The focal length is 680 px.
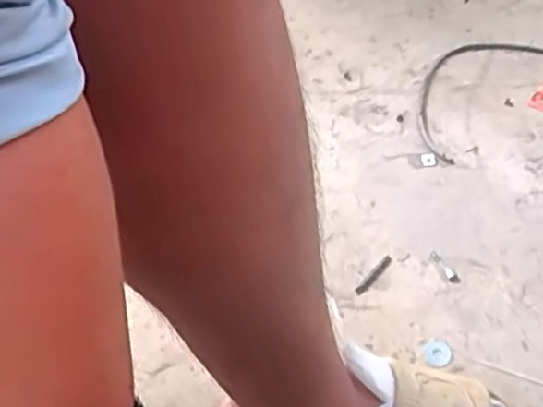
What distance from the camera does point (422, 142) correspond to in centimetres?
87.4

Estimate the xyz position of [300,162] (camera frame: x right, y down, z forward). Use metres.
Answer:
(0.016, -0.021, 0.362)

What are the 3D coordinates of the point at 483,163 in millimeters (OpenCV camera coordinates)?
(266, -50, 831)

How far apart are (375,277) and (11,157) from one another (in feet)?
1.85

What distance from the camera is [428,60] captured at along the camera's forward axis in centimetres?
99.7

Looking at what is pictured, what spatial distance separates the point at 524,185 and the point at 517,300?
177mm

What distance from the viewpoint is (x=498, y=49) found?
1.00 meters

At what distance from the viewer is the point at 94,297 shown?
0.23 m

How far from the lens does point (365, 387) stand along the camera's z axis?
20.47 inches

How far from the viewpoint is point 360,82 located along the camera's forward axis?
0.98 meters

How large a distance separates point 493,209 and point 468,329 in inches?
6.89

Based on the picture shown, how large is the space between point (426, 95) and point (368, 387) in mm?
533

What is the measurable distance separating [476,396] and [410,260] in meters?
0.21

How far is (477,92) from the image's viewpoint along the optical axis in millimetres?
951

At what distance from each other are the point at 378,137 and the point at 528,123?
204mm

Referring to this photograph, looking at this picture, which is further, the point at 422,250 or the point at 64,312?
the point at 422,250

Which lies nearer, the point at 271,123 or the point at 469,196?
the point at 271,123

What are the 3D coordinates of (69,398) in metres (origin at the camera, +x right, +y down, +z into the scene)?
(-0.066, 0.064, 0.227)

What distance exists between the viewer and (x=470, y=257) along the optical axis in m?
0.73

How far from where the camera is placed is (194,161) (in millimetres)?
317

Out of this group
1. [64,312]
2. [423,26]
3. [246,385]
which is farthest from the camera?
[423,26]

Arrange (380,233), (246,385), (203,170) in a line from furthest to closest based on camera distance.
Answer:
(380,233) > (246,385) > (203,170)

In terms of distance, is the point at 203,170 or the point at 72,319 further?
the point at 203,170
